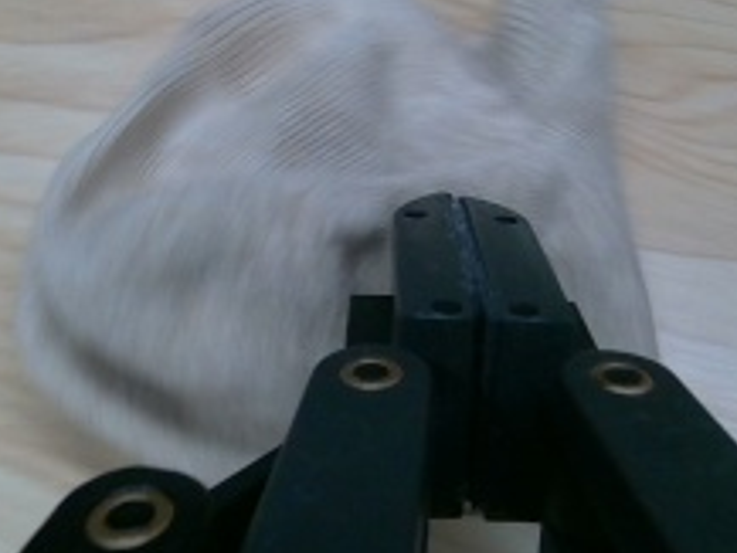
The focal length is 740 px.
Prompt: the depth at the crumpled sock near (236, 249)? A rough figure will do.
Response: about 98 mm

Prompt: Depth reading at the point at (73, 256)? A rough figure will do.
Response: about 98 mm

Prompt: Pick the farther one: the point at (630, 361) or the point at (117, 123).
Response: the point at (117, 123)

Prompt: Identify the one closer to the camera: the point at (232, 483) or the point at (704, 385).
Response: the point at (232, 483)

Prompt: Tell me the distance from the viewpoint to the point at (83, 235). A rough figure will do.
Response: about 100 mm

